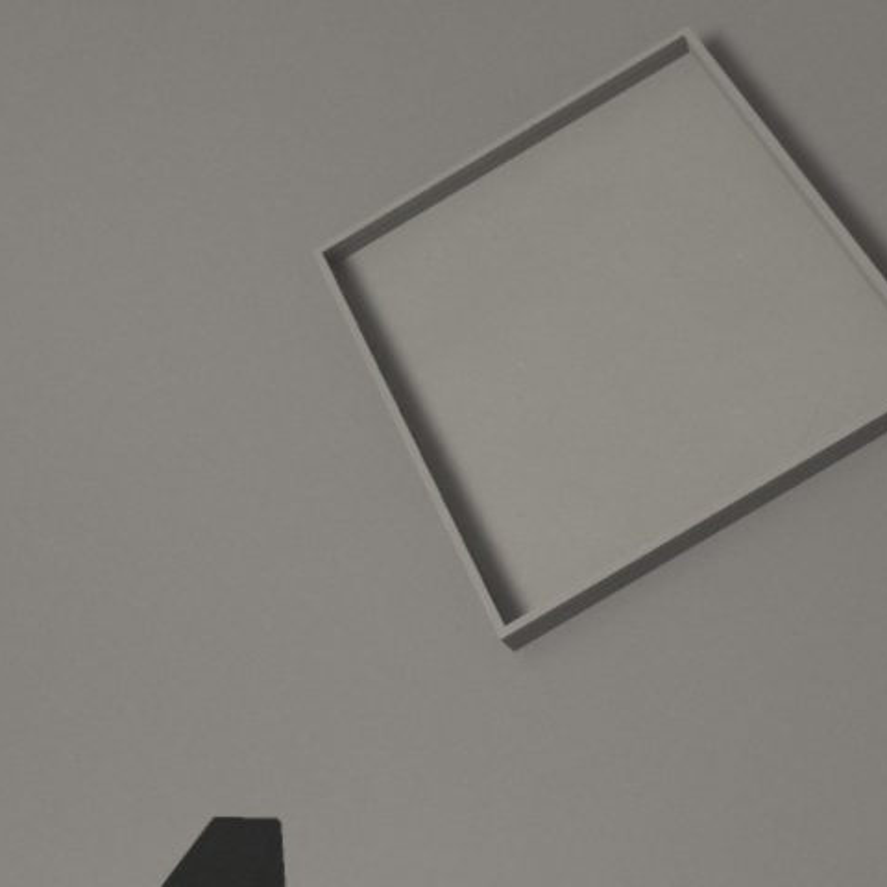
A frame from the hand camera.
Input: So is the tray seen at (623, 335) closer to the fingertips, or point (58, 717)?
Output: the tray
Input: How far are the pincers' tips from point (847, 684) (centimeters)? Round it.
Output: about 17cm
